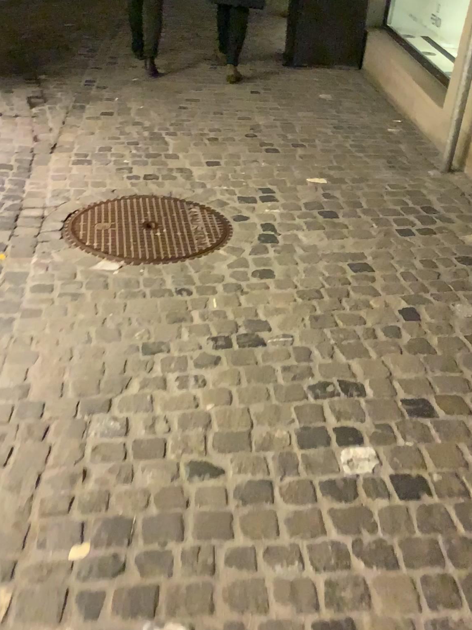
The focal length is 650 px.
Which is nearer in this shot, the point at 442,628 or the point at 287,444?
the point at 442,628

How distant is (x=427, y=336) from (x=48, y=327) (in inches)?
50.1

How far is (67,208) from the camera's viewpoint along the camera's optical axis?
120 inches

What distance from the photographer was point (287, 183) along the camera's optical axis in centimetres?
344

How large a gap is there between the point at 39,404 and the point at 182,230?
1238mm

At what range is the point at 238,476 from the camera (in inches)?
64.8

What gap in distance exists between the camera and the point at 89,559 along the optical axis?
1428 millimetres

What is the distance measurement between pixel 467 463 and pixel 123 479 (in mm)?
886

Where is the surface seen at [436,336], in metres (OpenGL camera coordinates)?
(0.68, -0.07, -2.20)

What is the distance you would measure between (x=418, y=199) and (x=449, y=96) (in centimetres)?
66

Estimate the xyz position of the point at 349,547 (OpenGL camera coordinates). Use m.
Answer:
(0.26, -0.52, -1.47)

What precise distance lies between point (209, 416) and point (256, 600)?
1.88 feet

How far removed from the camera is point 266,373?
6.57 ft

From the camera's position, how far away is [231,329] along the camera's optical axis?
2.21 metres

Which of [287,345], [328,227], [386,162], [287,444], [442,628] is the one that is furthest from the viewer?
[386,162]

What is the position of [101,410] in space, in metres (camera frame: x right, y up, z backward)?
(-0.38, -0.27, -1.85)

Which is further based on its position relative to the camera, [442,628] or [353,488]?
[353,488]

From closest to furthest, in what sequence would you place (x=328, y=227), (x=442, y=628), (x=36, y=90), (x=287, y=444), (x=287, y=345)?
(x=442, y=628) < (x=287, y=444) < (x=287, y=345) < (x=328, y=227) < (x=36, y=90)

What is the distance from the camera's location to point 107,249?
2706 mm

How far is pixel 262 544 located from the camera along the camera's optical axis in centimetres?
147

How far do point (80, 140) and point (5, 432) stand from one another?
8.24 feet

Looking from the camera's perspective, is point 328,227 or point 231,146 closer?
point 328,227

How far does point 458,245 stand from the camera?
2.83 metres
